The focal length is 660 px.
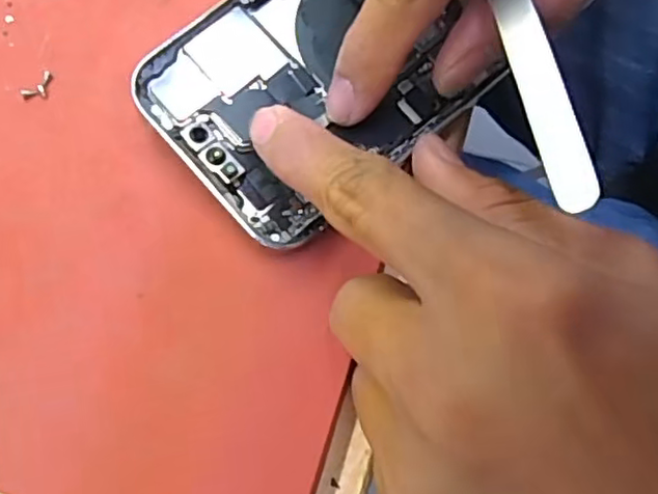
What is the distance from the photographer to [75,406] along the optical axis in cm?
17.0

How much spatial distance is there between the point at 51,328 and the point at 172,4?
11.2 centimetres

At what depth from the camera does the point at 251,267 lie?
191mm

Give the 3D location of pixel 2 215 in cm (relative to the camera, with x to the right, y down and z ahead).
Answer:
(-9.7, -1.0, 18.5)

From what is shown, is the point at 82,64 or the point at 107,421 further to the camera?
the point at 82,64

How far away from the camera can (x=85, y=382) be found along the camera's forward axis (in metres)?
0.173

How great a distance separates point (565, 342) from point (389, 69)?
89 mm

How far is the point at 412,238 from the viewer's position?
139 millimetres

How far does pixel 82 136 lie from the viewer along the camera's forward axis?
0.195 meters

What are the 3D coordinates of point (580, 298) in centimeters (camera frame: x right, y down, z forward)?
(4.3, 0.9, 12.3)

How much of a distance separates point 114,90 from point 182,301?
0.071 meters

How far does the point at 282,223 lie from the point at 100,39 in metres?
0.086

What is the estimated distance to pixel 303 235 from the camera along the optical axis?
186 mm

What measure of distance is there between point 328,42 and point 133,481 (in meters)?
0.142

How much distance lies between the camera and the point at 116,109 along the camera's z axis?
0.199m

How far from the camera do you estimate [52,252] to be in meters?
0.183

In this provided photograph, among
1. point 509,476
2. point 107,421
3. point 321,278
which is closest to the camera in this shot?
point 509,476

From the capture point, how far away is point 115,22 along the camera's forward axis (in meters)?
0.208

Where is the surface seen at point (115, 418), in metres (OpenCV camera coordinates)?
(-0.058, 0.047, 0.172)

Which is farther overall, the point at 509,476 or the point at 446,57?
the point at 446,57

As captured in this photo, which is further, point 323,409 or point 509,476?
point 323,409

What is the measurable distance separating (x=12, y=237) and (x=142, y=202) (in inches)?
1.56

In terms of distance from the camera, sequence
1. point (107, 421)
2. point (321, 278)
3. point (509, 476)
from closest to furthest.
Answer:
1. point (509, 476)
2. point (107, 421)
3. point (321, 278)
